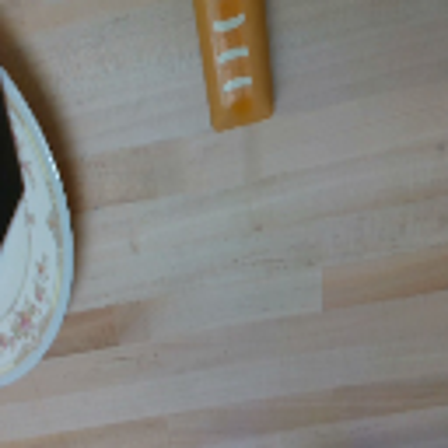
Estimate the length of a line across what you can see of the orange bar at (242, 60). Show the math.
True size ~ 3.6 cm
Opposite edges: (204, 65), (267, 58)
Size in pixels = sqrt((267 - 204)**2 + (65 - 58)**2) = 63 px
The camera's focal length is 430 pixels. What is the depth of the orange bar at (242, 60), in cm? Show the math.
Distance = focal length * true size / size in pixels = 430 * 3.6 / 63 = 24.6 cm
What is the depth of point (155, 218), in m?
0.292
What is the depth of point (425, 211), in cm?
28.9
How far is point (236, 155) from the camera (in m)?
0.277
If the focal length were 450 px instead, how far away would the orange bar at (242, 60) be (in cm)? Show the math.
Distance = focal length * true size / size in pixels = 450 * 3.6 / 63 = 25.7 cm
